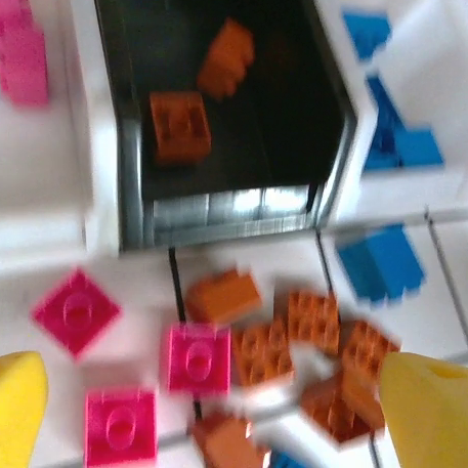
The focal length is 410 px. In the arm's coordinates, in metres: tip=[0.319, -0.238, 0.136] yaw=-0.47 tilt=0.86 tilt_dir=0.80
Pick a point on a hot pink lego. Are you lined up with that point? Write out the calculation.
Hot pink lego: at (195, 360)
Spot straight below the gripper: (128, 371)
Error right in the image ~ 0.029 m
Error up in the image ~ 0.005 m
Image right, in the arm's axes = (cos(yaw), sin(yaw)) = (cos(-0.47), sin(-0.47)) = (0.892, -0.453)
Image up, in the arm's axes = (-sin(yaw), cos(yaw)) = (0.453, 0.892)
Move = error right * image right + error up * image up = 0.029 * (0.892, -0.453) + 0.005 * (0.453, 0.892) = (0.028, -0.009) m
Target = tip + move = (0.319, -0.238) + (0.028, -0.009) = (0.347, -0.247) m
Distance to move = sqrt(0.028**2 + (-0.009)**2) = 0.029 m
Lined up (within 0.02 m)? 0.029 >= 0.02, so no
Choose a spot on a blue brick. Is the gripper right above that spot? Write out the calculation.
Blue brick: at (370, 30)
Spot straight below the gripper: (128, 371)
Error right in the image ~ 0.156 m
Error up in the image ~ 0.236 m
Image right, in the arm's axes = (cos(yaw), sin(yaw)) = (cos(-0.47), sin(-0.47)) = (0.892, -0.453)
Image up, in the arm's axes = (-sin(yaw), cos(yaw)) = (0.453, 0.892)
Move = error right * image right + error up * image up = 0.156 * (0.892, -0.453) + 0.236 * (0.453, 0.892) = (0.246, 0.140) m
Target = tip + move = (0.319, -0.238) + (0.246, 0.140) = (0.565, -0.098) m
Distance to move = sqrt(0.246**2 + 0.140**2) = 0.283 m
Lined up (within 0.02 m)? 0.283 >= 0.02, so no
